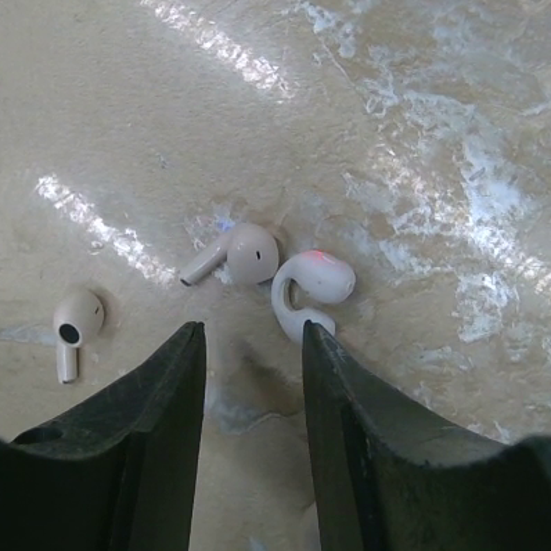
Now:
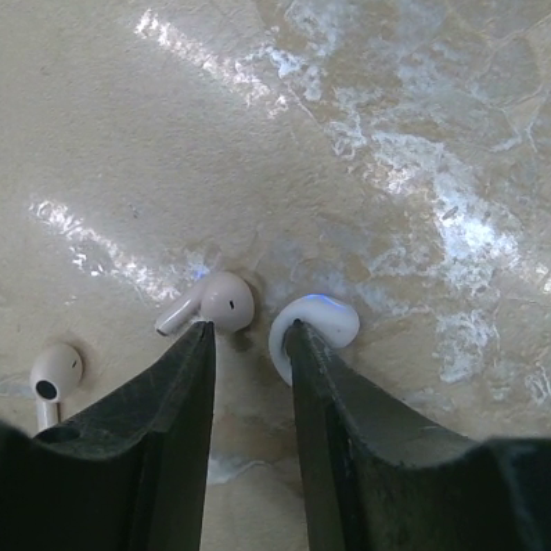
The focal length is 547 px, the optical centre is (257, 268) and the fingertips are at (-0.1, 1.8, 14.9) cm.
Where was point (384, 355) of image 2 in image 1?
[404, 312]
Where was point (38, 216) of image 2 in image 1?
[64, 163]
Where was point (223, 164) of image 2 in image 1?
[254, 117]
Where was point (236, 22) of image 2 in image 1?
out of view
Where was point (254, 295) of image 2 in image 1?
[279, 248]
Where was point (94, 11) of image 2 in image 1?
out of view
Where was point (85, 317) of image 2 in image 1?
[108, 266]
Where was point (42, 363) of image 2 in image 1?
[65, 308]
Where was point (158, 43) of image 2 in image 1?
out of view
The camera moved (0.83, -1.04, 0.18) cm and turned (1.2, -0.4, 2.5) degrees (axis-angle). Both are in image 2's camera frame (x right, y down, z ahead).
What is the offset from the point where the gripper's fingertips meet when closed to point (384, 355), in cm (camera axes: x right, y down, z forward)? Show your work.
Match in image 1: (404, 312)
Lens distortion: small
Corrected for the turn = (404, 312) rotated by (-1.2, 0.4, -2.5) degrees = (410, 317)
Shift in y = 317 - 355 = -38 px
Pixels from centre = 317 - 268 = 49 px
Depth = (focal length · move down - pixels from centre · move ahead) / shift = (547 · (-1.04) - 49 · 0.18) / (-38) = (-568.88 - 8.82) / (-38) = -577.7 / (-38) = 15.2 cm
Right of the camera = (x - centre x) · depth / focal length = (384 - 257) · 15.2 / 547 = 3.5 cm
Down from the camera = (y - centre y) · depth / focal length = (355 - 268) · 15.2 / 547 = 2.4 cm
From the fingertips = (right, down, depth) - fingertips = (3.5, 2.4, 15.2) - (-0.1, 1.8, 14.9) = (3.6, 0.6, 0.3) cm
Between the fingers? maybe
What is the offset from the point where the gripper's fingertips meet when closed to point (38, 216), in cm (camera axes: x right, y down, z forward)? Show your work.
Match in image 1: (64, 163)
Lens distortion: small
Corrected for the turn = (64, 163) rotated by (-1.2, 0.4, -2.5) degrees = (65, 183)
Shift in y = 183 - 216 = -33 px
Pixels from centre = 183 - 268 = -85 px
Depth = (focal length · move down - pixels from centre · move ahead) / shift = (547 · (-1.04) - (-85) · 0.18) / (-33) = (-568.88 - (-15.3)) / (-33) = -553.58 / (-33) = 16.8 cm
Right of the camera = (x - centre x) · depth / focal length = (38 - 257) · 16.8 / 547 = -6.7 cm
Down from the camera = (y - centre y) · depth / focal length = (216 - 268) · 16.8 / 547 = -1.6 cm
From the fingertips = (right, down, depth) - fingertips = (-6.7, -1.6, 16.8) - (-0.1, 1.8, 14.9) = (-6.6, -3.4, 1.9) cm
Between the fingers? no
